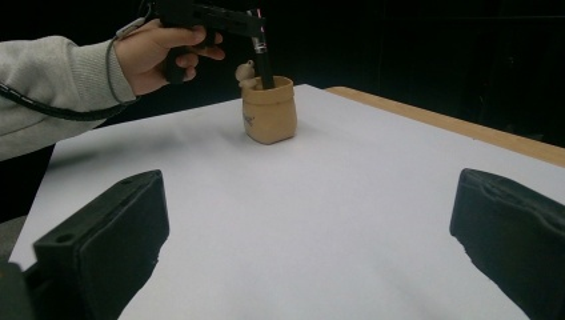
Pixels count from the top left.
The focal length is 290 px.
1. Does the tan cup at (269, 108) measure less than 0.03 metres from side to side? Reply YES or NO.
NO
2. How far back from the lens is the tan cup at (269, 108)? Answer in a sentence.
The camera is separated from the tan cup at (269, 108) by 38.1 centimetres.
